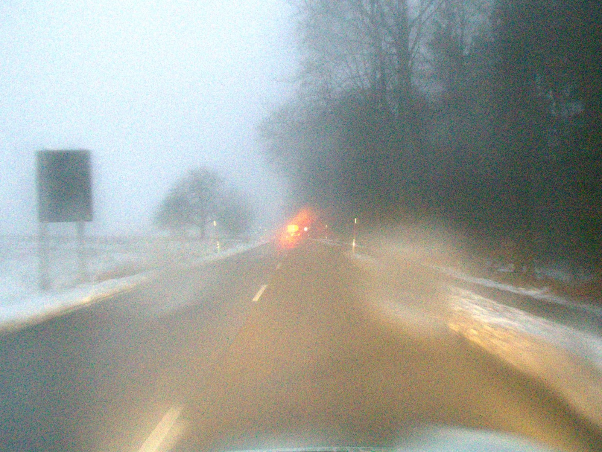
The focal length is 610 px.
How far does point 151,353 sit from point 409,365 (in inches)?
128

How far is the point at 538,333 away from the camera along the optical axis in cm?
849

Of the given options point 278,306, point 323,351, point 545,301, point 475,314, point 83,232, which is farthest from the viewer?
point 83,232

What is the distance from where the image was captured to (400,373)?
6678mm

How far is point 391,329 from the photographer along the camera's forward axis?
31.3ft

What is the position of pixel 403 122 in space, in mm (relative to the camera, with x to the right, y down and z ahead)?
(4298, -4131, 25464)

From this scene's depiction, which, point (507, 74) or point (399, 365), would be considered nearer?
point (399, 365)

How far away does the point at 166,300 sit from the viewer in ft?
44.3

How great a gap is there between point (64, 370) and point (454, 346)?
5.05 m

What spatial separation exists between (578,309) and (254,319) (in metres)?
6.78

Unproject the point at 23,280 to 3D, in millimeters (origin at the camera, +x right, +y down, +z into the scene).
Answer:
(-8058, 1510, 17918)

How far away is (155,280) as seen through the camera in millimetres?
19211

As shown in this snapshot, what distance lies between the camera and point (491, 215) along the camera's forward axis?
23.9 meters

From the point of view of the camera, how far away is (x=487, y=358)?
297 inches

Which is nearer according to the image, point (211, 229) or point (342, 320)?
point (342, 320)

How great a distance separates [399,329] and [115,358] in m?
4.42

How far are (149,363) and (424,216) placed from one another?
30286 mm

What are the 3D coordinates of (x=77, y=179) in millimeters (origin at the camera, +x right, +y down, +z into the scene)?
(-6461, -1292, 17744)

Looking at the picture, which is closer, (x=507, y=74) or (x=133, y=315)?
(x=133, y=315)

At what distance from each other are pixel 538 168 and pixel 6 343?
10.8 m

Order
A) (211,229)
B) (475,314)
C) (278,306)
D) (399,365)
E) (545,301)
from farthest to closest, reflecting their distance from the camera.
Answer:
(211,229) → (545,301) → (278,306) → (475,314) → (399,365)

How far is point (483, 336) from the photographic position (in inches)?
340

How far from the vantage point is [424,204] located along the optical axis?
36.1 m
